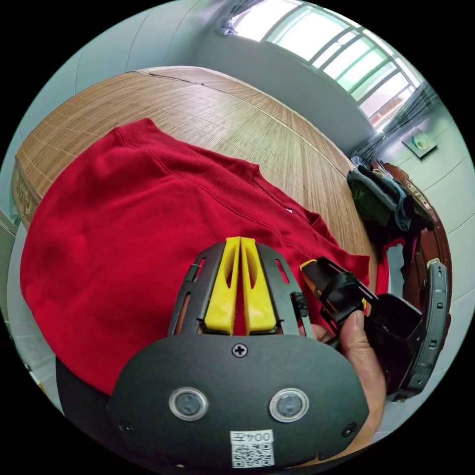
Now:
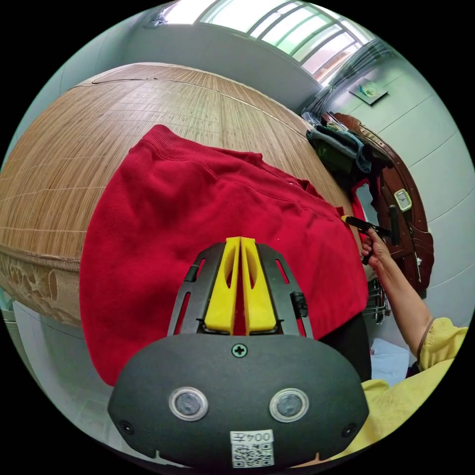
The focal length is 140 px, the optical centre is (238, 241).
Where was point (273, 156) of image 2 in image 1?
[285, 177]
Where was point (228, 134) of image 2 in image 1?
[235, 142]
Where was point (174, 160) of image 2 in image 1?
[133, 148]
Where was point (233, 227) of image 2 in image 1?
[141, 225]
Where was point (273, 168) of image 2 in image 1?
[273, 188]
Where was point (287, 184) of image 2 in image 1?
[279, 207]
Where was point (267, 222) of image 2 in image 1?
[198, 238]
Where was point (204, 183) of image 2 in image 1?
[143, 173]
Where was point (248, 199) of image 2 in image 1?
[188, 202]
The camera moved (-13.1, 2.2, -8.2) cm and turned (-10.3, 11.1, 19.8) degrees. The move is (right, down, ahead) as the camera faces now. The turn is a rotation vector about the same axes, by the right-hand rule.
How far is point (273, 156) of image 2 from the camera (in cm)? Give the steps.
Match in image 1: (285, 177)
Lens distortion: too large to triangulate
Depth: about 41.1 cm
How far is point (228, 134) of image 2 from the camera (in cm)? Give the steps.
Match in image 1: (235, 142)
Lens distortion: too large to triangulate
Depth: about 33.2 cm
